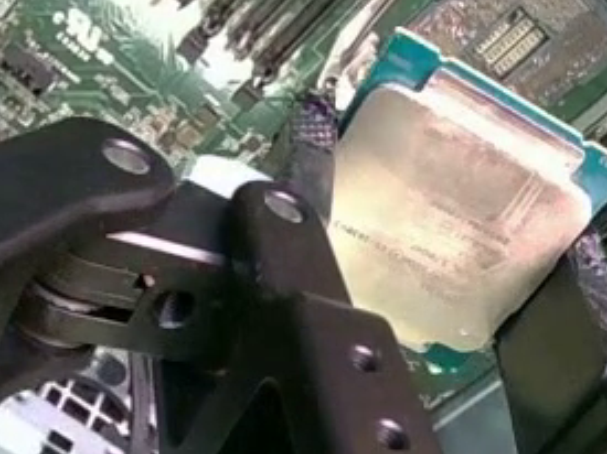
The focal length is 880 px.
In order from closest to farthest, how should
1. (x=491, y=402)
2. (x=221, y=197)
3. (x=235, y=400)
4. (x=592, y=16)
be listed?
(x=235, y=400) → (x=221, y=197) → (x=592, y=16) → (x=491, y=402)

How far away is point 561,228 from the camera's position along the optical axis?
142mm

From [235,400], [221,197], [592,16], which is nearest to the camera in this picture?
[235,400]

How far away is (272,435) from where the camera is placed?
0.088 meters

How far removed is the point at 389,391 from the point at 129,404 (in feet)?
0.675

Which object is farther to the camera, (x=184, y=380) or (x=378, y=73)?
(x=378, y=73)

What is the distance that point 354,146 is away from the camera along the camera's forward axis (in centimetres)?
13.8

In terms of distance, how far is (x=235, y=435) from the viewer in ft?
0.300

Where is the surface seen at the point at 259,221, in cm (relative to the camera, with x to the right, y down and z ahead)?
(-0.5, -0.1, 10.7)

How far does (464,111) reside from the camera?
0.136 meters

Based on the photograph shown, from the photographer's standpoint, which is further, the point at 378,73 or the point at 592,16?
the point at 592,16

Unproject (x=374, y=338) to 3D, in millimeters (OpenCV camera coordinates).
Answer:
(7, 12, 89)

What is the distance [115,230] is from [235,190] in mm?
21

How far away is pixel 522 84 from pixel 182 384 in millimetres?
187

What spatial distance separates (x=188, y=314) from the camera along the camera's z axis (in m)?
0.108

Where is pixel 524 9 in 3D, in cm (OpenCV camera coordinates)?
(6.4, -6.3, 25.4)

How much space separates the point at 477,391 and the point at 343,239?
0.193m

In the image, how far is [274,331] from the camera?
90 millimetres

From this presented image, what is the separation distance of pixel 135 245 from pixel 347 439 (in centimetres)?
3.9

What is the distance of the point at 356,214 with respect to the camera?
14.4 cm

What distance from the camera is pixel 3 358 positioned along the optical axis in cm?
9.9

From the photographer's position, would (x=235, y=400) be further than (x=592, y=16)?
No

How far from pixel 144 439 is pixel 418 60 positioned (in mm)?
176
